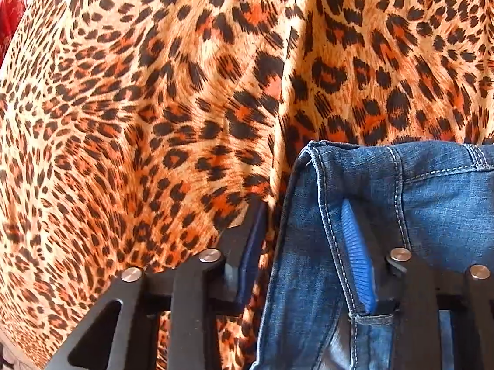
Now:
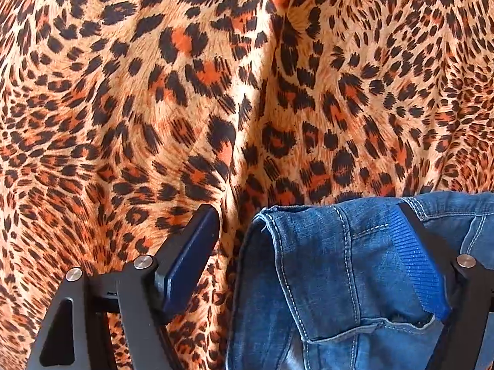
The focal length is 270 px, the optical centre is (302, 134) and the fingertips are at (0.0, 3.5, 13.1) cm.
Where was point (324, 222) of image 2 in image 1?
[375, 162]
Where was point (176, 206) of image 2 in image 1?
[219, 145]
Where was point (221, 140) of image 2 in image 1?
[268, 75]
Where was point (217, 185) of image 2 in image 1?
[264, 121]
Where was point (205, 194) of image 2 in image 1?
[250, 131]
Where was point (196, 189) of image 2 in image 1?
[241, 126]
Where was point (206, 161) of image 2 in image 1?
[252, 97]
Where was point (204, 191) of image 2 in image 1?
[249, 129]
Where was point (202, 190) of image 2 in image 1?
[247, 128]
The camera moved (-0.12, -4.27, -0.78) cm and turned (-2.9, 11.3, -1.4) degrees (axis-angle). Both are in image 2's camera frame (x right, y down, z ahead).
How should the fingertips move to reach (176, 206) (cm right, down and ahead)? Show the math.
Match in image 1: (219, 145)
Lens distortion: too large to triangulate
Estimated depth ≈ 13.6 cm
Right of the camera ≈ -7.0 cm
Down from the camera ≈ 4.1 cm
From the fingertips = (right, down, depth) − fingertips = (-7.0, 4.1, 13.6) − (0.0, 3.5, 13.1) = (-7.0, 0.6, 0.5) cm
Between the fingers? no
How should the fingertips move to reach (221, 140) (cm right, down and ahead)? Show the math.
Match in image 1: (268, 75)
Lens distortion: small
Without the rotation = (268, 75) rotated by (2.9, -11.3, 1.4) degrees = (213, 56)
Disparity in y = 56 − 140 = -84 px
Pixels from centre = 56 − 134 = -78 px
Depth = (focal length × move down − pixels from centre × move ahead) / disparity = (270 × (-4.27) − (-78) × (-0.78)) / (-84) = (-1152.9 − 60.84) / (-84) = -1213.74 / (-84) = 14.4 cm
Right of the camera = (x − centre x) × depth / focal length = (221 − 302) × 14.4 / 270 = -4.3 cm
Down from the camera = (y − centre y) × depth / focal length = (140 − 134) × 14.4 / 270 = 0.3 cm
From the fingertips = (right, down, depth) − fingertips = (-4.3, 0.3, 14.4) − (0.0, 3.5, 13.1) = (-4.3, -3.2, 1.3) cm
Between the fingers? no
